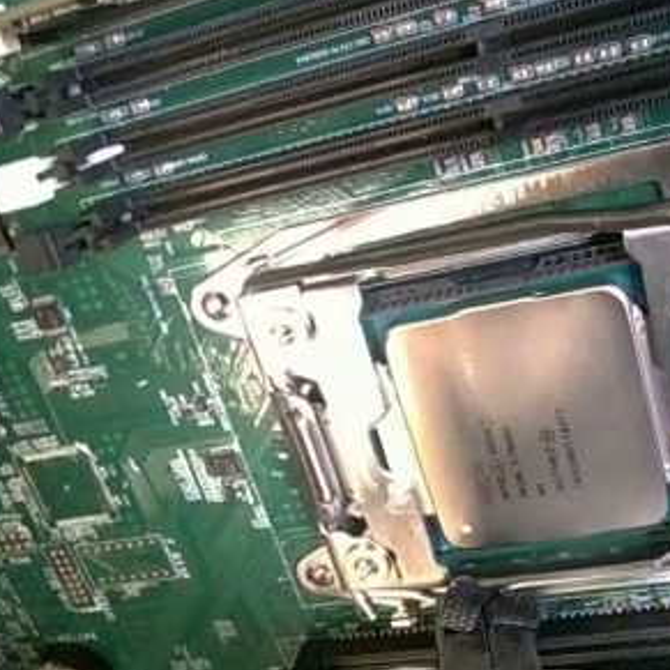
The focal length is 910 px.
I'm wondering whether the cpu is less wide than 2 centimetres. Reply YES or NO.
NO
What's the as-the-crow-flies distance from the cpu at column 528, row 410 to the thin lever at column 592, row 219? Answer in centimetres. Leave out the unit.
3.1
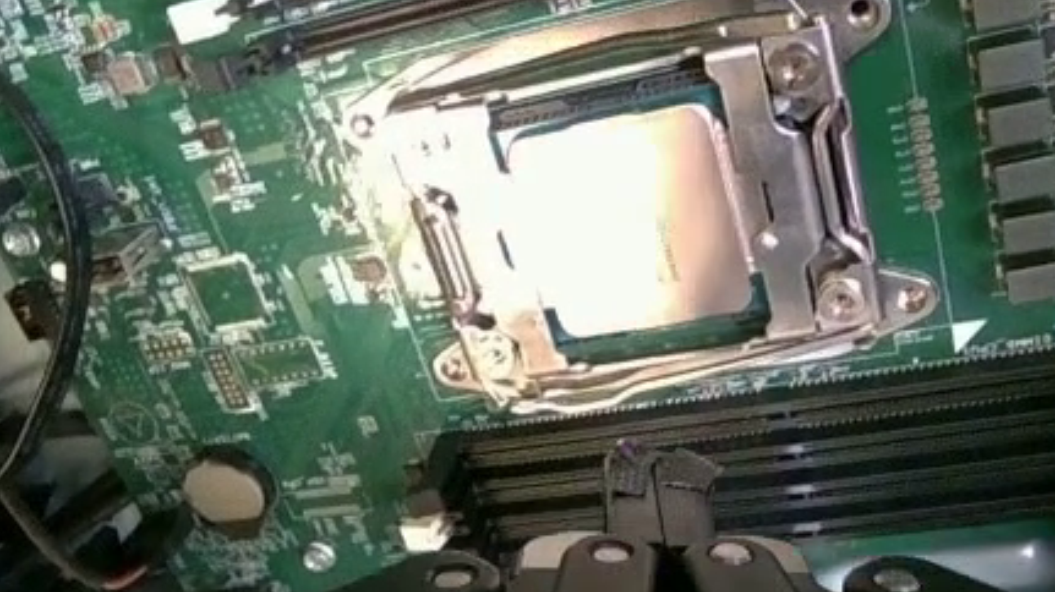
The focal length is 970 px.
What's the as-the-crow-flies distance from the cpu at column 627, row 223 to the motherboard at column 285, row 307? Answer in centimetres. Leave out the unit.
8.1
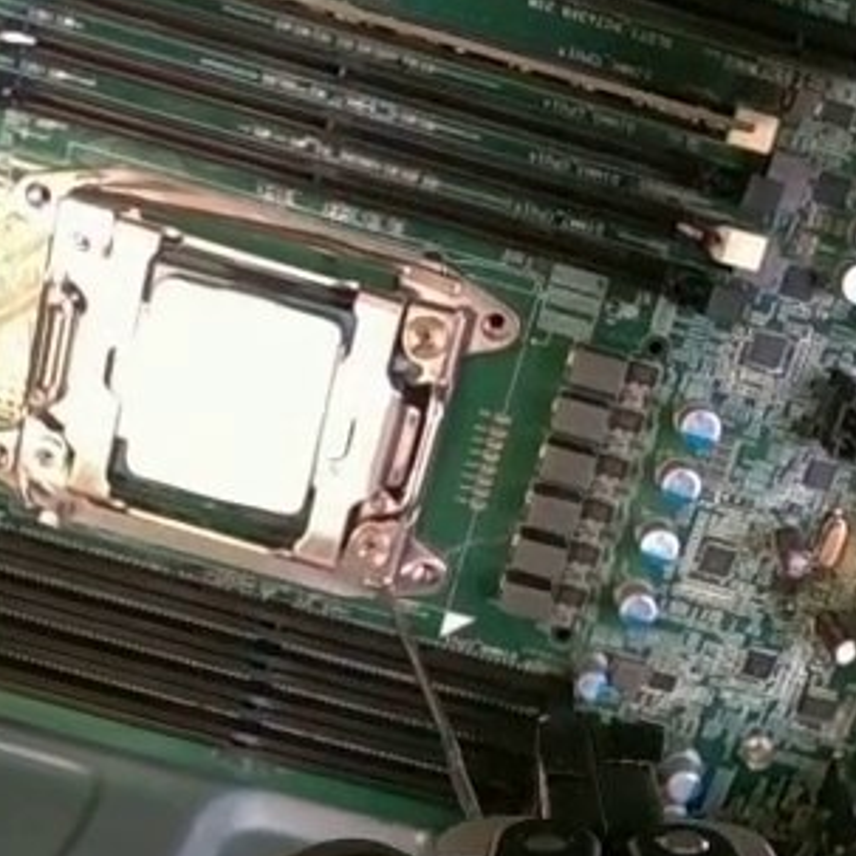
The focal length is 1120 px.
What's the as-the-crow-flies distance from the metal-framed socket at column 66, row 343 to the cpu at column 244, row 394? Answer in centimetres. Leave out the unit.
3.7
